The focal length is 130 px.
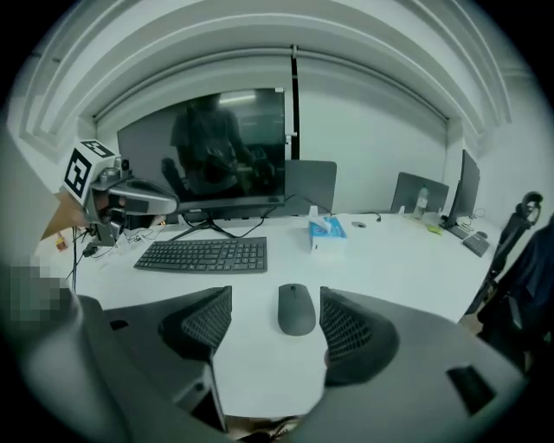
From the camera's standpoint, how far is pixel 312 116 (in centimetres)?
62.6

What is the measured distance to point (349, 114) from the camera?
2.021 ft

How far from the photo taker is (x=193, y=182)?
0.36 meters

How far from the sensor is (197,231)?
19.01 inches

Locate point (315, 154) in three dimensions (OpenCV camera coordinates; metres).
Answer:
(0.238, -0.418, 0.720)

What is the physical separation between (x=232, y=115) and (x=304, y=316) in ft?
1.60

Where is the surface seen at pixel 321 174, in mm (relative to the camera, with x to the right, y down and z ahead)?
(188, -203, 506)

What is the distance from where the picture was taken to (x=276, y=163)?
0.37 meters

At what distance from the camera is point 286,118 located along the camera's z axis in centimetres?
63.4

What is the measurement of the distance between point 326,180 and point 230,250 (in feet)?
1.51

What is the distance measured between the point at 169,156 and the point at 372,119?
1.14 metres

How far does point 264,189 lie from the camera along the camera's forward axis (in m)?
0.40

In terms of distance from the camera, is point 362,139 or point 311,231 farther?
point 362,139

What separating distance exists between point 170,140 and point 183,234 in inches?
13.21

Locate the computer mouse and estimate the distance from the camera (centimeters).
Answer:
[298, 310], 18.1 centimeters

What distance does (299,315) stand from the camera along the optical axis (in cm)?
17.4

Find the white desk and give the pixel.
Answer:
[397,260]

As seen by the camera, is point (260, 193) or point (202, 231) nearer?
point (260, 193)

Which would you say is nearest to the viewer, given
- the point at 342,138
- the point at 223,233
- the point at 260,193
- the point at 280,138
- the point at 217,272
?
the point at 217,272
